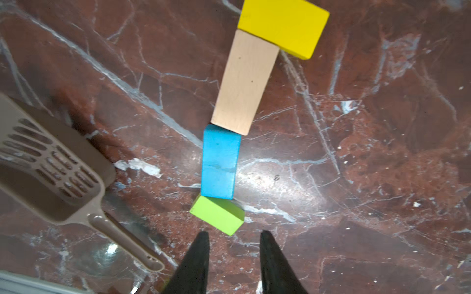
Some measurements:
Prompt: How much jaw opening does the blue wooden block at (220, 162) require, in cm? Number only.
Response: 2.9

Prompt: Which is further into the scene, the blue wooden block at (220, 162) or the small green wooden block at (216, 214)?
Response: small green wooden block

Prompt: Let me know the length of the blue wooden block at (220, 162). I need it in cm. Number only.
Response: 6.1

